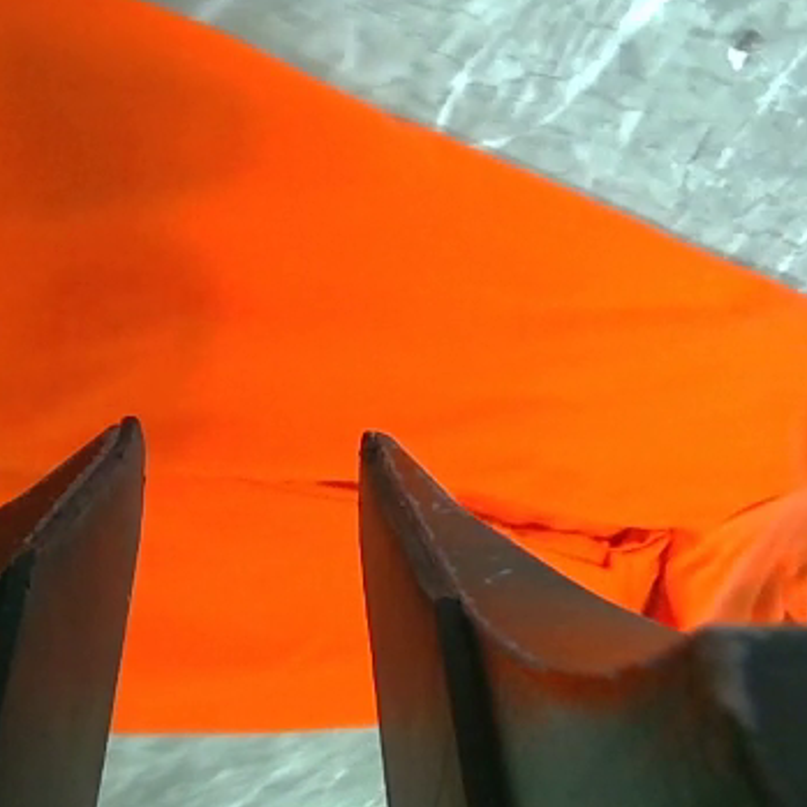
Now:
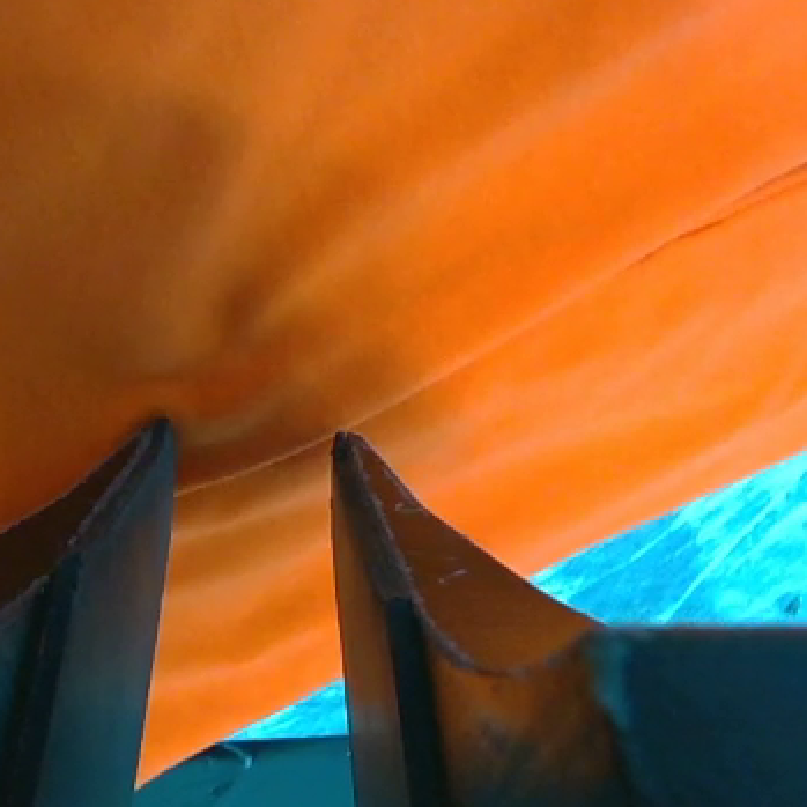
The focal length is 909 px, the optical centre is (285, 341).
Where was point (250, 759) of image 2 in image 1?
out of view
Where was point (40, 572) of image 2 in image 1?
on the gripper
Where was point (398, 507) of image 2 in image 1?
on the gripper
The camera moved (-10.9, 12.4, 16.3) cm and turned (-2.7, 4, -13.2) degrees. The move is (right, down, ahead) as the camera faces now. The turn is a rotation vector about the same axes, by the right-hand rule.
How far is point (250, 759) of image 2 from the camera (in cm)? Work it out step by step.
In image 1: out of view, so can't triangulate
Depth ≈ 24.7 cm
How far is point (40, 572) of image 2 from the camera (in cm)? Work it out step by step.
In image 1: it moves with the camera, so can't triangulate
Depth ≈ 8.6 cm
